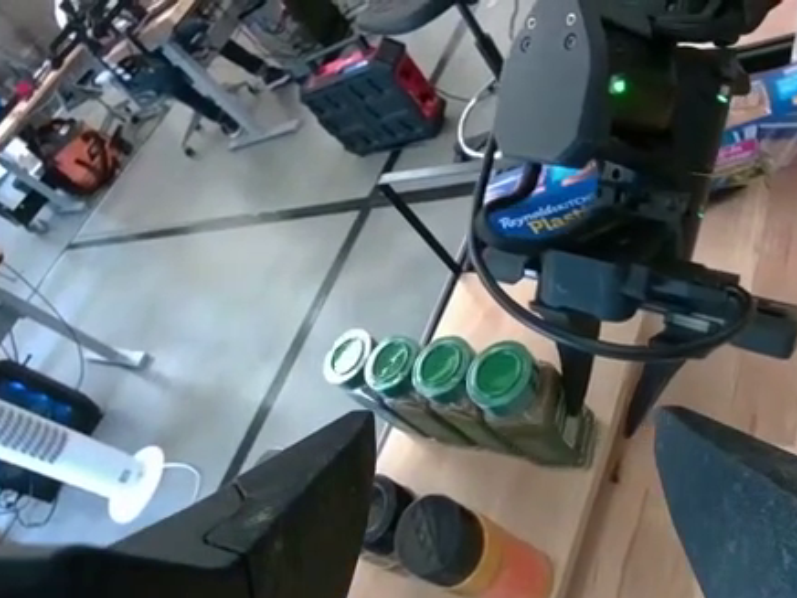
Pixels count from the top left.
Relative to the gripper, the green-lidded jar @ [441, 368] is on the left.
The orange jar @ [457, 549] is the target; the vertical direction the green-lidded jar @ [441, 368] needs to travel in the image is down.
